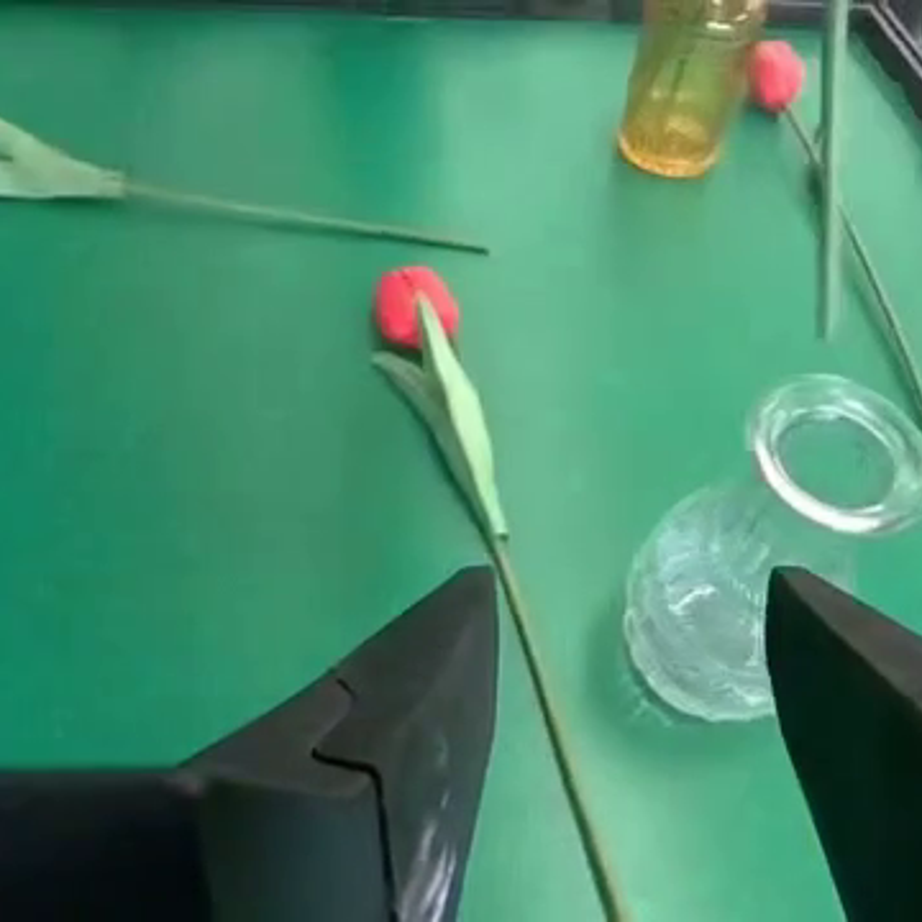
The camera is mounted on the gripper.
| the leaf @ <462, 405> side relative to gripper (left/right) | left |
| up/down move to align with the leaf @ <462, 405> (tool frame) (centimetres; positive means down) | 4.1 |
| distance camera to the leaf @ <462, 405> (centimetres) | 34.2 |
